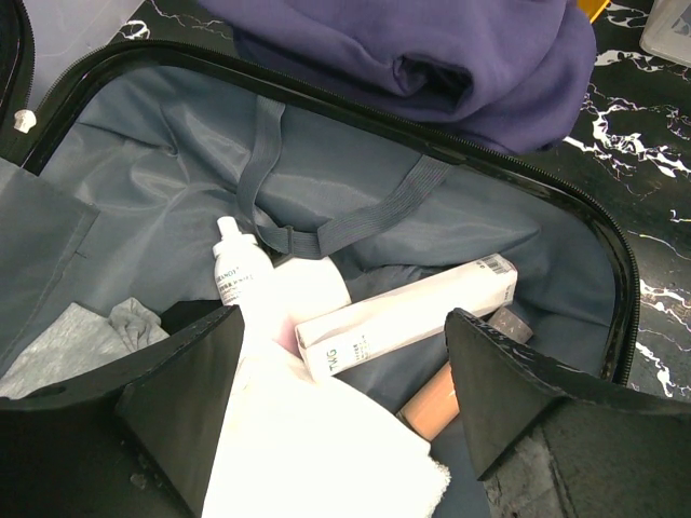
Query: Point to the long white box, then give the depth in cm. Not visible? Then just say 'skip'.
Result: 410,313, 29.6 centimeters
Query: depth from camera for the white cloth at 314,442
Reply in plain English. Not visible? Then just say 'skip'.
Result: The z-distance from the camera to the white cloth at 314,442 is 27.8 centimeters.
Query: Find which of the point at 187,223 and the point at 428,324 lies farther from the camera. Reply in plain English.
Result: Comparing how far the point at 187,223 and the point at 428,324 are from the camera, the farther is the point at 187,223.
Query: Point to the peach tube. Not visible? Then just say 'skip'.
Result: 432,405
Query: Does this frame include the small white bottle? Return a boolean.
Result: True
